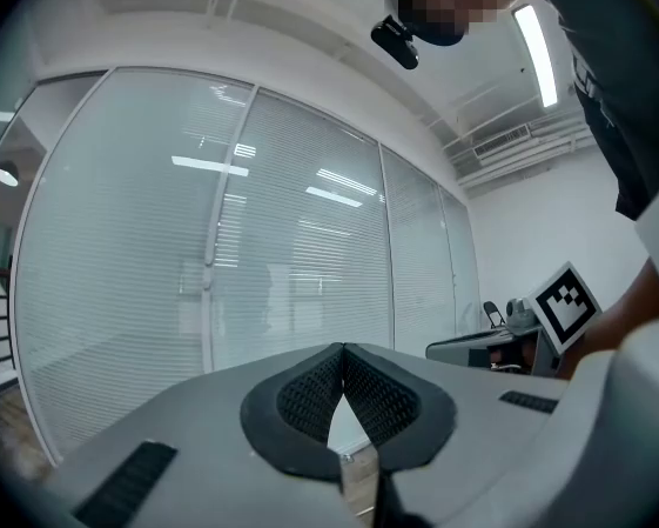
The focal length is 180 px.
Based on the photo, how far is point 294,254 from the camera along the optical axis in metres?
0.837

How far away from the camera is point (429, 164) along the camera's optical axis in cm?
175.7

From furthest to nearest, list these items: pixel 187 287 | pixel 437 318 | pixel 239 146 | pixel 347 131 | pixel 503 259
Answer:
1. pixel 503 259
2. pixel 437 318
3. pixel 347 131
4. pixel 239 146
5. pixel 187 287

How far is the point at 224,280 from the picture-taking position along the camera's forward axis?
669 millimetres

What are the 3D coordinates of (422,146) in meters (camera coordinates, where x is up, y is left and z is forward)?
(1.447, -1.124, 1.758)

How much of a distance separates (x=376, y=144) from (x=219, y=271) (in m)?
1.469

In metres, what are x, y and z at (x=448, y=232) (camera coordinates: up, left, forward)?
(0.349, -1.315, 1.711)

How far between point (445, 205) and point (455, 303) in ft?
3.773

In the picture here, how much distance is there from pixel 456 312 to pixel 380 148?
178.2 cm

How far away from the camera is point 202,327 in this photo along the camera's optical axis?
594 millimetres

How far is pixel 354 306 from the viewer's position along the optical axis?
3.151ft

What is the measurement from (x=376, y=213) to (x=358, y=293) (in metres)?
0.557

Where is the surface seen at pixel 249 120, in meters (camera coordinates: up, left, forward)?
(0.790, 0.456, 0.780)

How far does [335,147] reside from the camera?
3.465ft

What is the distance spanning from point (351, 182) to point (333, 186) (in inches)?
6.22

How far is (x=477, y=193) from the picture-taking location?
227.2cm

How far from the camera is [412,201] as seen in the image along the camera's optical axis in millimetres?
1406

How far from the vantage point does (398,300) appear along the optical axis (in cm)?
113.3

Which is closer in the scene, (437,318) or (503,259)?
(437,318)

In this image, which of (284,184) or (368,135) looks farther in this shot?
(368,135)

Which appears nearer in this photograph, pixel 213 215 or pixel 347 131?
pixel 213 215

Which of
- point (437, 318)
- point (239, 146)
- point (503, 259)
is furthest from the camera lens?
point (503, 259)

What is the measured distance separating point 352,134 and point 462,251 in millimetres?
1840
